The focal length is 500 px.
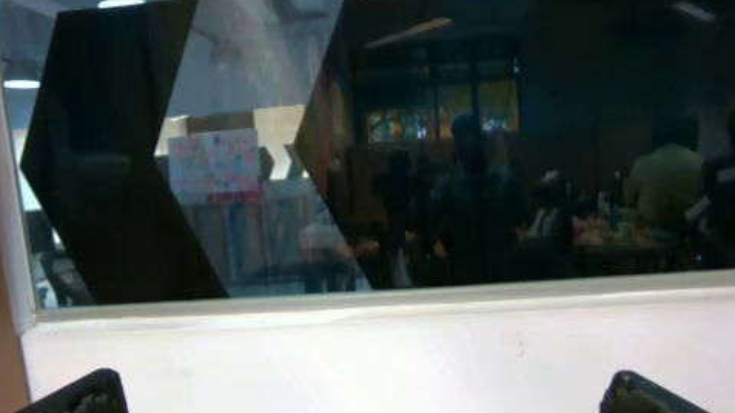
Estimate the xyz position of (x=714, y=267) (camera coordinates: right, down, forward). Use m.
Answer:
(0.470, 0.083, 0.679)

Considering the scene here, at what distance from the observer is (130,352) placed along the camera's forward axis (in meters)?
0.69

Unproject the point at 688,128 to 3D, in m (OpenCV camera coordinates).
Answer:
(0.421, -0.102, 0.663)

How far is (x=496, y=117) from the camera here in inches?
26.79

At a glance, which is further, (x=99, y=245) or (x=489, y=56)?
(x=99, y=245)

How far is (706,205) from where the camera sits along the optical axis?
2.203 feet

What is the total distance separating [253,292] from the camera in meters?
0.73

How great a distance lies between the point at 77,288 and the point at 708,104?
922 mm

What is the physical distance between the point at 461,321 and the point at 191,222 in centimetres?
40.6

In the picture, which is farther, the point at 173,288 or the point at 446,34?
the point at 173,288

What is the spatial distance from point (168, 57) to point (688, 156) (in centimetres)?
71.8

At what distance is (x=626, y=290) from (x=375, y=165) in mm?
373

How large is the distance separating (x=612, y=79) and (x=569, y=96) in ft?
0.19

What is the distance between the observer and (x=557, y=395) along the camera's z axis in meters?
0.67

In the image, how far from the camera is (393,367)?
676 millimetres

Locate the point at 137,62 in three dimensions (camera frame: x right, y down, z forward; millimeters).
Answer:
(-324, -203, 702)

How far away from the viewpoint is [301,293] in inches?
28.47

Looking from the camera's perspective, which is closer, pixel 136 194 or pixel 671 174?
pixel 671 174

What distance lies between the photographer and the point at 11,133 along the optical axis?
718 mm

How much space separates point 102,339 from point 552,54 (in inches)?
28.83

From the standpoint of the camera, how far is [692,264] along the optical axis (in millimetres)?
680
